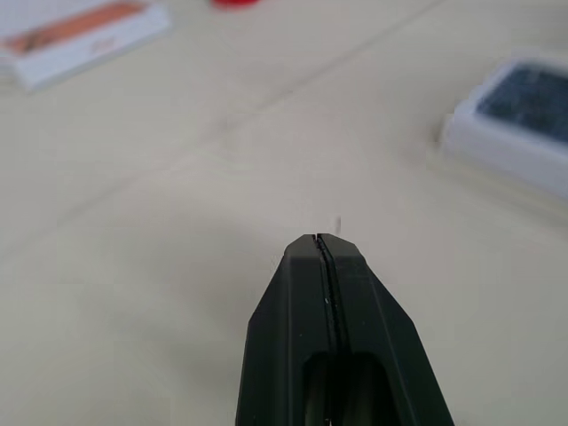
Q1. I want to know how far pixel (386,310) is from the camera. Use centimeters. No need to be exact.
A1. 7

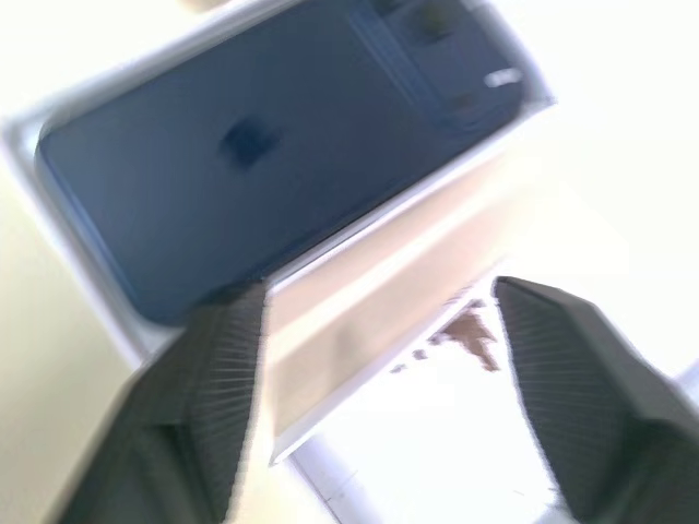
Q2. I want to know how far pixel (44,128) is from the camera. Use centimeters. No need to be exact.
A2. 14

